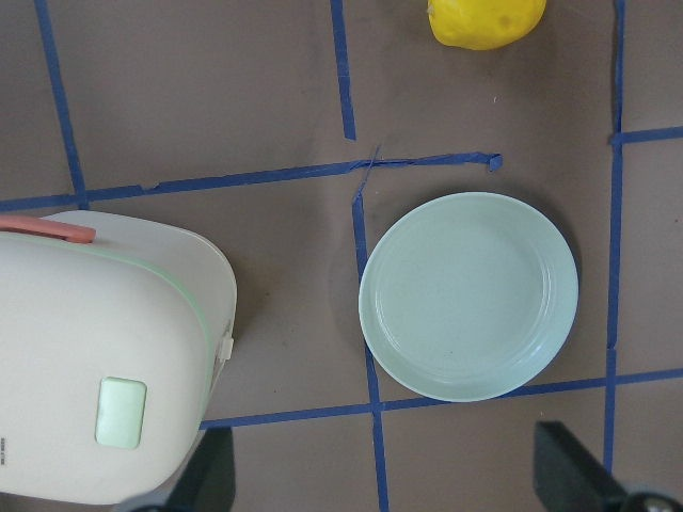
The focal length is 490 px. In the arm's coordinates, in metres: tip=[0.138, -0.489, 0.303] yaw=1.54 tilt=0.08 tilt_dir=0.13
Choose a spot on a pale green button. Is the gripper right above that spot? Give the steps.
Pale green button: at (122, 395)
Going straight down, the gripper lands at: (353, 262)
Gap right in the image ≈ -0.141 m
Gap up in the image ≈ -0.042 m
Image right, in the arm's axes = (cos(yaw), sin(yaw)) = (cos(1.54), sin(1.54)) = (0.031, 1.000)
Image up, in the arm's axes = (-sin(yaw), cos(yaw)) = (-1.000, 0.031)
Move = gap right × image right + gap up × image up = -0.141 × (0.031, 1.000) + (-0.042) × (-1.000, 0.031) = (0.038, -0.142) m
New position = tip + move = (0.138, -0.489) + (0.038, -0.142) = (0.176, -0.631) m
Length of the move = √(0.038² + (-0.142)²) = 0.147 m
Lined up (within 0.02 m)? 0.147 ≥ 0.02, so no
